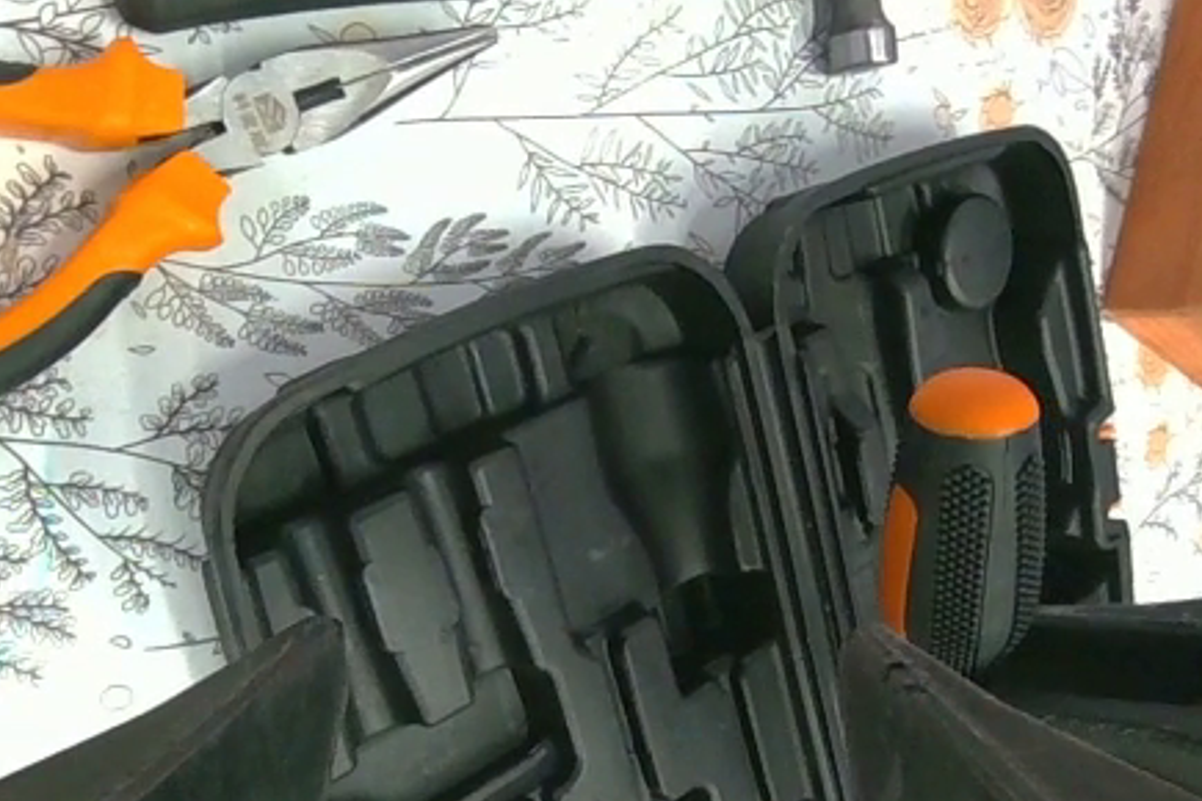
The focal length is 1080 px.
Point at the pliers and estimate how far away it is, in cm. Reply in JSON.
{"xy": [120, 100], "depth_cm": 19.3}
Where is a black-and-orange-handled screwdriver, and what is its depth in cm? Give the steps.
Location: (960, 575)
Edges: (888, 513), (1042, 527)
Span in pixels = √((1042 - 888)² + (527 - 513)²) = 155 px
Real span ≈ 2.8 cm
Distance from the camera = focal length × real span / span in pixels = 1080 × 2.8 / 155 = 19.5 cm
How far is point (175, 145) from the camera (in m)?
0.204
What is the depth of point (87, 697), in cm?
21.8
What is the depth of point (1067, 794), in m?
0.086
